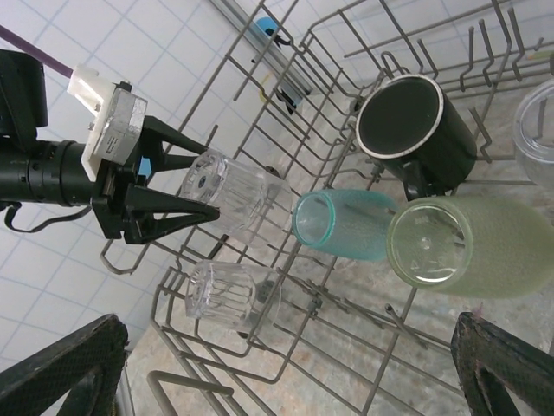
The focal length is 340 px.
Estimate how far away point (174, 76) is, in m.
0.689
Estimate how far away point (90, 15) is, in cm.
59.5
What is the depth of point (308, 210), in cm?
32.9
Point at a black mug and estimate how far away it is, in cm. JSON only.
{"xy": [410, 127], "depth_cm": 28.0}
